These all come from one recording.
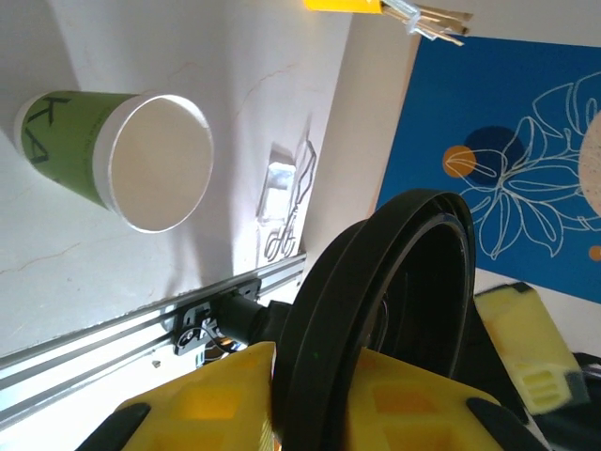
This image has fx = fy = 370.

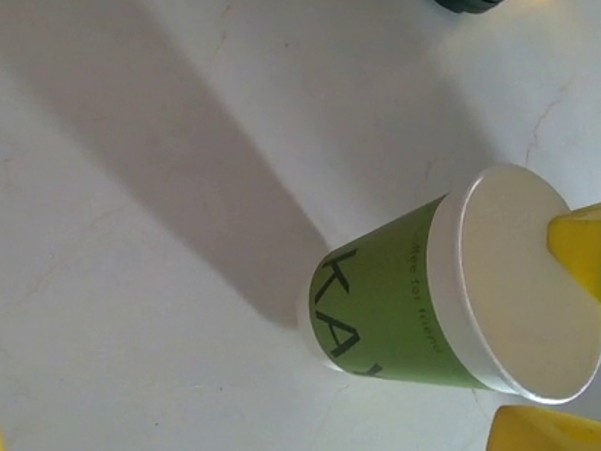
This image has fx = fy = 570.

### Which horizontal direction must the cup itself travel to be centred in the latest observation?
Left.

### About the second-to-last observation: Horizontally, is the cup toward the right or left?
Left.

